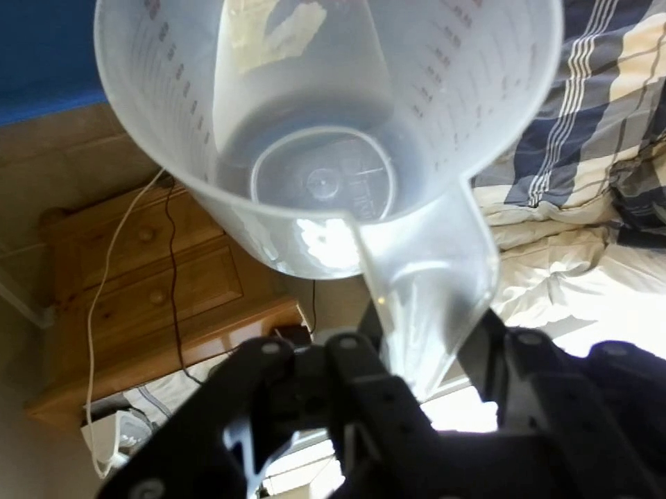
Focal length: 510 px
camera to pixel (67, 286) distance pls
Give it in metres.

1.451

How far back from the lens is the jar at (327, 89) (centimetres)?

24.1

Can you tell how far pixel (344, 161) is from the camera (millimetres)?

250

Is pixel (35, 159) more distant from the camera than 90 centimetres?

Yes

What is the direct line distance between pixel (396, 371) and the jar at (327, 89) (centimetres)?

15.3

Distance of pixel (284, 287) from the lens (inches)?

53.0

